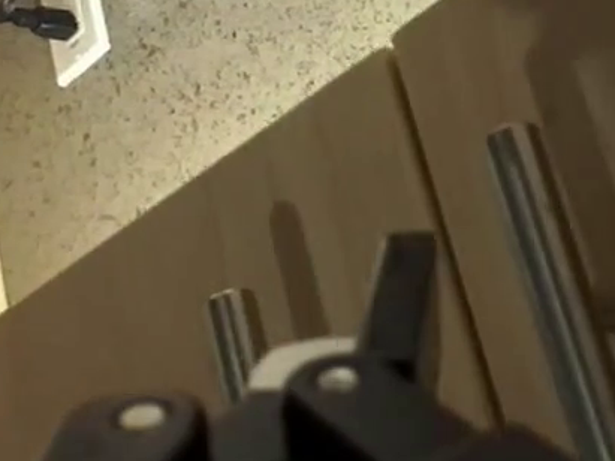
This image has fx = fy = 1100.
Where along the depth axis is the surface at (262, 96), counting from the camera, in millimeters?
approximately 775 mm

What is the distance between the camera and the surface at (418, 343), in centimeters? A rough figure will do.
approximately 13 cm

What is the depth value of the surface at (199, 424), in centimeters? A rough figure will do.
approximately 11 cm

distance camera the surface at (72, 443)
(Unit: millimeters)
approximately 112 mm

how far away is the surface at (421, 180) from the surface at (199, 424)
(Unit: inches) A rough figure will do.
approximately 6 in

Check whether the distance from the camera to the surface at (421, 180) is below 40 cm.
yes

